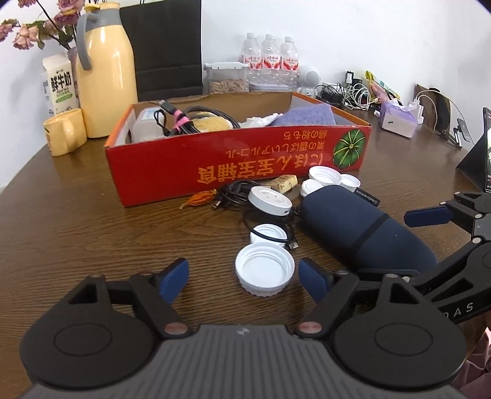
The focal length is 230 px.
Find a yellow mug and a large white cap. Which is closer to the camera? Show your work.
Yellow mug: pixel (64, 131), depth ~ 31.5 cm
Large white cap: pixel (264, 268), depth ~ 15.9 cm
Depths: 15.9 < 31.5
Closer: large white cap
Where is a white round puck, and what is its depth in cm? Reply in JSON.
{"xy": [269, 199], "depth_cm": 20.2}
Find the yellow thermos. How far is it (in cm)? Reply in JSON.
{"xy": [106, 67], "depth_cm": 34.1}
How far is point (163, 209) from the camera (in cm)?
22.7
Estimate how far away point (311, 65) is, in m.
0.69
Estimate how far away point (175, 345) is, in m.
0.05
